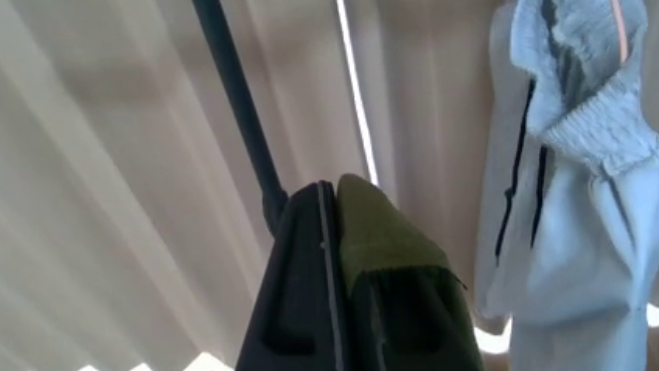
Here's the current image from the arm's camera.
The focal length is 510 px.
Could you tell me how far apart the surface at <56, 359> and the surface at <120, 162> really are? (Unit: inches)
Around 29.1 in, point to point.
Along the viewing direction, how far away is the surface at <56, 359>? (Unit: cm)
Around 121.1 cm.
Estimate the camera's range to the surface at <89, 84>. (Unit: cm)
About 68.5 cm from the camera.
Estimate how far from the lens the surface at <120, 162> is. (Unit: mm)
The camera is 782 mm from the surface at <120, 162>.
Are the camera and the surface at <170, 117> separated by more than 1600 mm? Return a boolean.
False
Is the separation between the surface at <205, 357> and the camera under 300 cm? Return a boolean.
True
